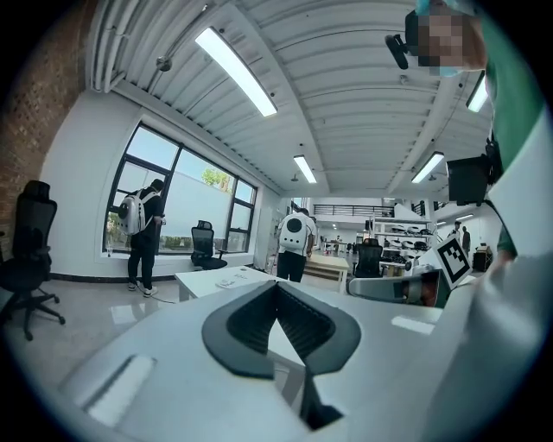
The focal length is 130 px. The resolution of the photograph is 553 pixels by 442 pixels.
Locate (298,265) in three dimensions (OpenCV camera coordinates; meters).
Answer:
(0.309, 0.606, 1.590)

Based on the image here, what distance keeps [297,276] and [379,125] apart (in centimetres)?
260.5

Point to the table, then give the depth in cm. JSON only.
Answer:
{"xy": [203, 281], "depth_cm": 63.9}

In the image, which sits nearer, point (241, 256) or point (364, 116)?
point (364, 116)

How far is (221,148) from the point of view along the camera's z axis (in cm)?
258.2

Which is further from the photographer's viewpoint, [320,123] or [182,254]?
[182,254]

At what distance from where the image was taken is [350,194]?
13.023 feet

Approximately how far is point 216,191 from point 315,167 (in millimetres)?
2581

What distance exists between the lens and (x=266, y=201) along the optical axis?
173.90 inches

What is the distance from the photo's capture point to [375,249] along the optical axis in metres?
2.24

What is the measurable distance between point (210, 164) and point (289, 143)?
6.296 ft

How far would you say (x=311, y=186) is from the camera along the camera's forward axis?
456.1 cm

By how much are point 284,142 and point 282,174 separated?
1495 mm

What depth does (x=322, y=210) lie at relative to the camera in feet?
17.06

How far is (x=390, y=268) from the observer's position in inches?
101.98

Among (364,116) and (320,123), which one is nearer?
(364,116)

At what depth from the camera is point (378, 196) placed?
3489mm

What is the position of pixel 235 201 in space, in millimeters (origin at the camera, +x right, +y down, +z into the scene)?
(-1105, -474, 3593)
